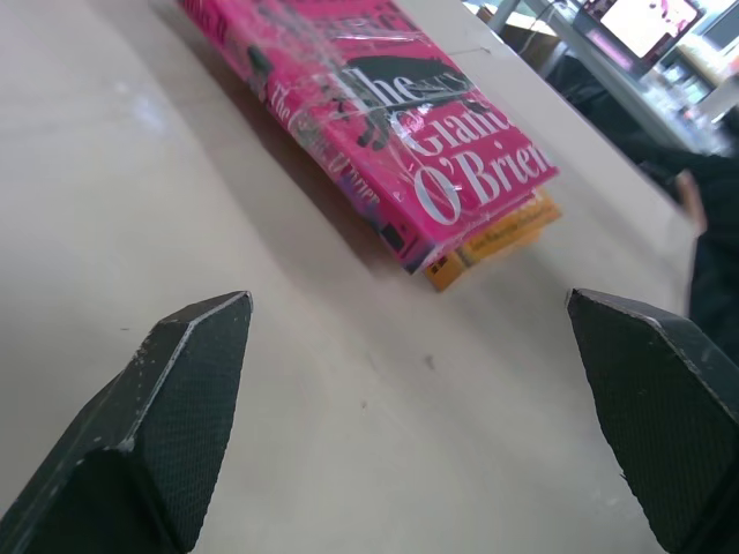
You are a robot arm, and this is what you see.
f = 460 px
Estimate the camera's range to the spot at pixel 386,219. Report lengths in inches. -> approx. 9.1 in
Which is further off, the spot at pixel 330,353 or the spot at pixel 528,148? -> the spot at pixel 528,148
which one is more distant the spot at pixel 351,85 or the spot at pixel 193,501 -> the spot at pixel 351,85
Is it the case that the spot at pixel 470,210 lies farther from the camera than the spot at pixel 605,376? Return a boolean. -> true
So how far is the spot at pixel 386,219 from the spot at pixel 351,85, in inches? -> approx. 3.7 in
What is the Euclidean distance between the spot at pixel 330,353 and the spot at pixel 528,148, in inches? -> approx. 8.3 in
